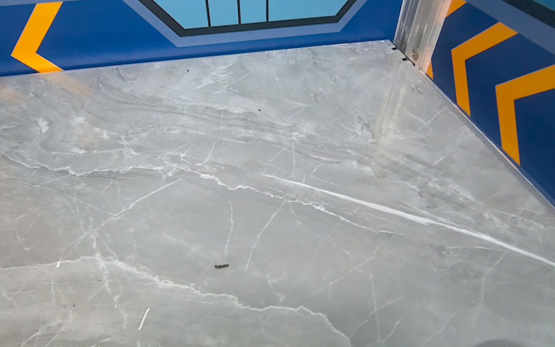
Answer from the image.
Q: What's the distance to the point at (134, 53) from the camera position?
A: About 17.0 inches.
Q: Checking: how far is the point at (501, 63) from my camera right now?
A: I'd say 14.0 inches.
Q: depth from camera for the point at (14, 208)
A: Estimated at 9.2 inches.
Q: How much extra distance from the camera does the point at (326, 169) have compared with the point at (92, 289)?
A: Looks like 3.0 inches.
Q: I'd like the distance from the camera to the point at (359, 202).
A: Somewhere near 9.5 inches.
